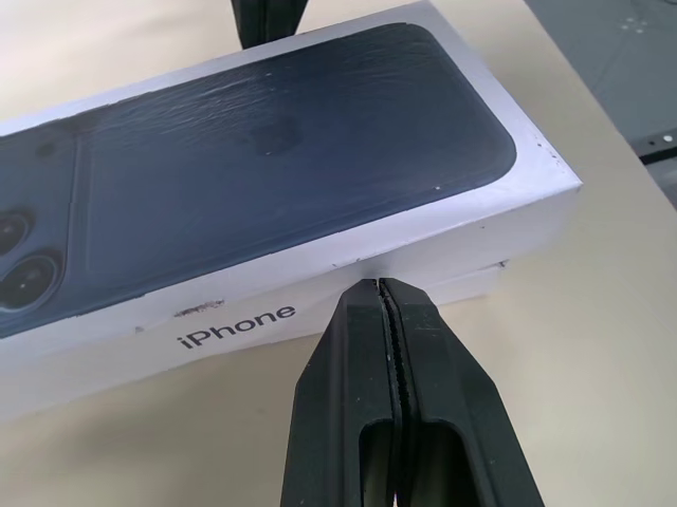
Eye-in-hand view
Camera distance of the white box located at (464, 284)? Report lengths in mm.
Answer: about 118 millimeters
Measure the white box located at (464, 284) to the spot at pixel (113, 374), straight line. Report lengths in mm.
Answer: about 96 millimeters
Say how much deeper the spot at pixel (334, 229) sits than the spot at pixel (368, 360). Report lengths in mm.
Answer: about 27 millimeters
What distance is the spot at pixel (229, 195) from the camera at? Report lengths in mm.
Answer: about 103 millimeters
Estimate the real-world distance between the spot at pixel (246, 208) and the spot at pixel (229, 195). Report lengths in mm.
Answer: about 7 millimeters
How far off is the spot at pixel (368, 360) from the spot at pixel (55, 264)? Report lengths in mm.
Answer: about 81 millimeters
